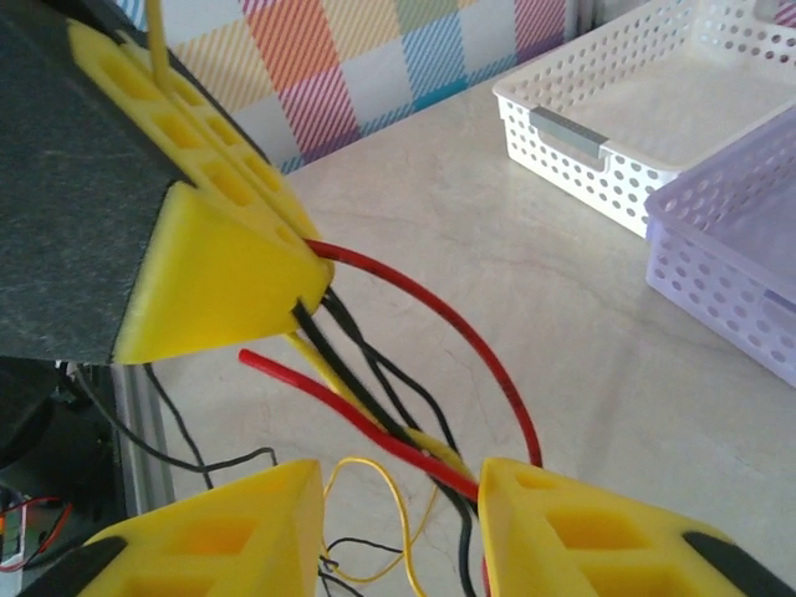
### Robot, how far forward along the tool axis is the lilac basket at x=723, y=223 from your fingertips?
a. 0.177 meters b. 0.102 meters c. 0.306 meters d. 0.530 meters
c

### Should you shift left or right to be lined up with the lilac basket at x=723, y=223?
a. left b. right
b

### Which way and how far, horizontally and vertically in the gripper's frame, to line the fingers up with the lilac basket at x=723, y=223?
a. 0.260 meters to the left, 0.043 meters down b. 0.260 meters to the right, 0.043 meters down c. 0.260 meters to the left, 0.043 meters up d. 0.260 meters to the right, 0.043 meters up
b

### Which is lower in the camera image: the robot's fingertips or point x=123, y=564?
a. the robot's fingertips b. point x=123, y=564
b

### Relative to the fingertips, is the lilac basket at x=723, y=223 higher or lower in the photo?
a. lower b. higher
b

